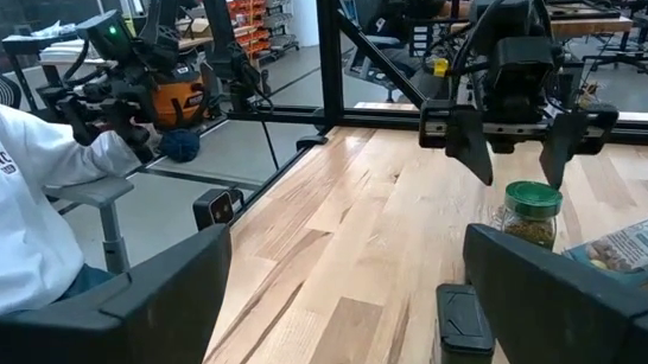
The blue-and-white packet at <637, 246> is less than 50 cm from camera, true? yes
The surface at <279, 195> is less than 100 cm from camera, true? yes
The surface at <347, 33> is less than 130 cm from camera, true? yes
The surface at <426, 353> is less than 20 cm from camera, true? no
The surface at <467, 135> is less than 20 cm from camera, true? no
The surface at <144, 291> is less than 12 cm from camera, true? yes
